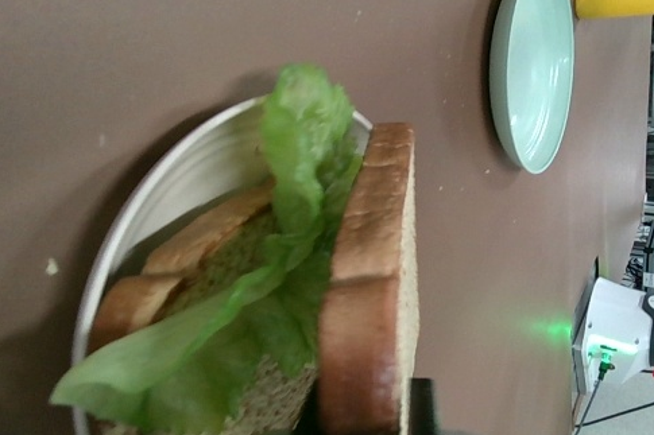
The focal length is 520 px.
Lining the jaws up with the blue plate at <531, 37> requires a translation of 13.4 centimeters right and 20.2 centimeters up.
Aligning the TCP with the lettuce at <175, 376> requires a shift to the left.
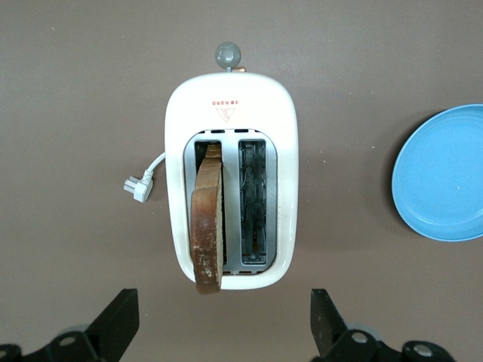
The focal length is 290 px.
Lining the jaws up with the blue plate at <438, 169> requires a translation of 29.6 centimeters right and 6.1 centimeters up.
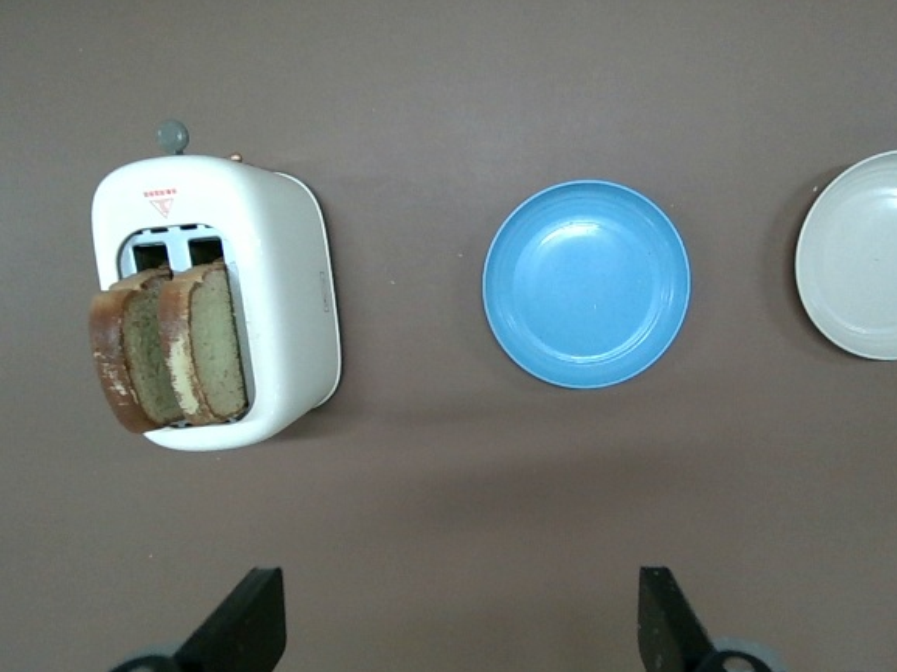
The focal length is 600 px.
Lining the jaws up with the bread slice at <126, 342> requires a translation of 23.2 centimeters left and 4.9 centimeters up.
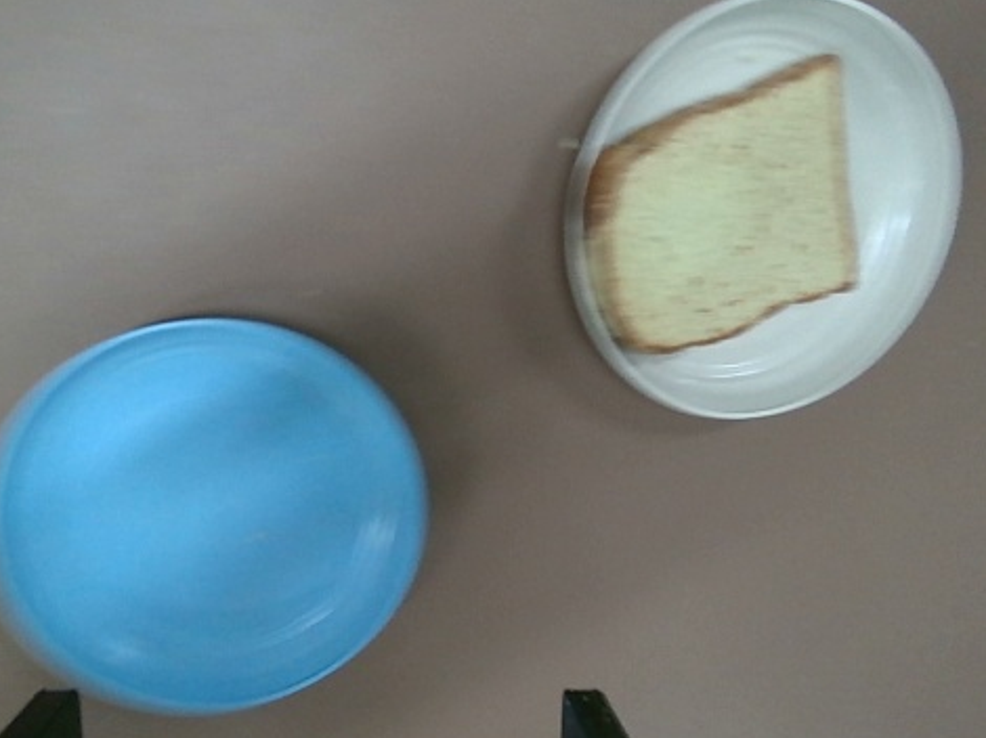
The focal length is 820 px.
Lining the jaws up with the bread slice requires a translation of 17.0 centimeters right and 13.1 centimeters up.
